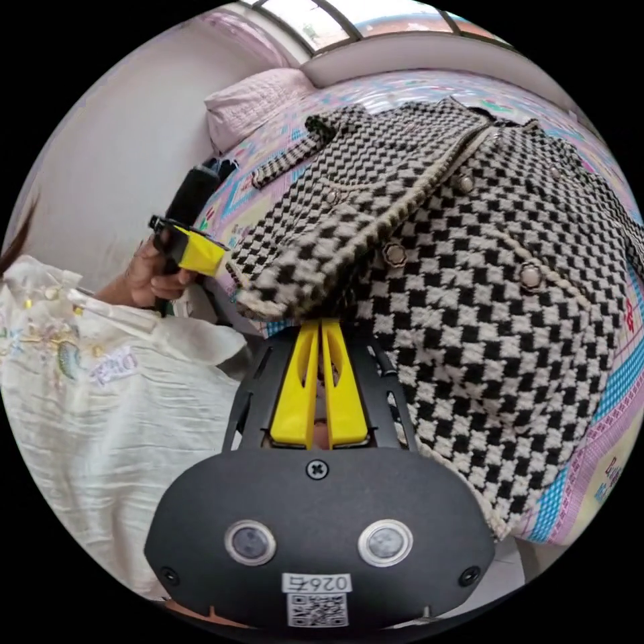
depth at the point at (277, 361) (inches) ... 3
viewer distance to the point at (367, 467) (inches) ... 2
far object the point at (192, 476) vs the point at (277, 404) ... point at (277, 404)
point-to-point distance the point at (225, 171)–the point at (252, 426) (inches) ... 36
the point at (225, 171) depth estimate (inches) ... 22
